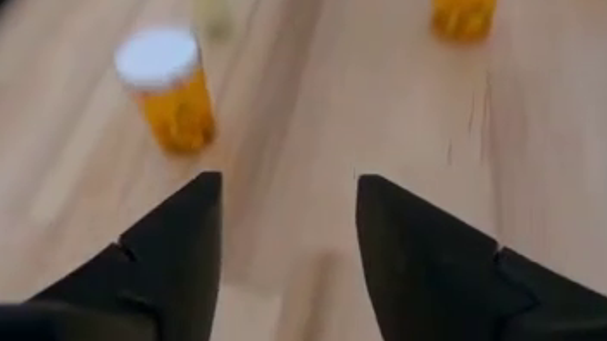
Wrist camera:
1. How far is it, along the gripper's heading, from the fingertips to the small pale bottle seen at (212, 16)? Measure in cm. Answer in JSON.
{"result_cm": 29.1}
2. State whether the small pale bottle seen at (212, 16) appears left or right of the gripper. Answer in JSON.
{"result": "left"}
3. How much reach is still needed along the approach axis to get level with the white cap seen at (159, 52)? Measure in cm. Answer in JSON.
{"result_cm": 18.8}
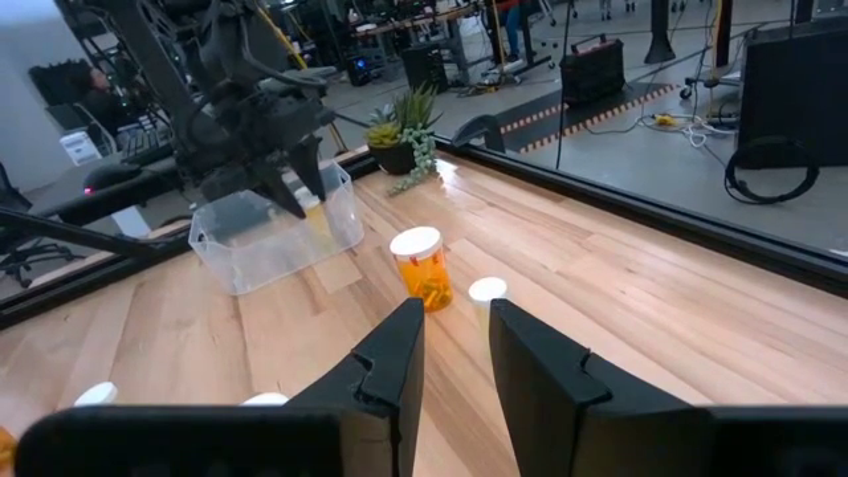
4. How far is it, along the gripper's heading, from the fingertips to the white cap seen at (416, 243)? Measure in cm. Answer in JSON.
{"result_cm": 25.7}
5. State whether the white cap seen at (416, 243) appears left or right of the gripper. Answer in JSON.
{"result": "left"}
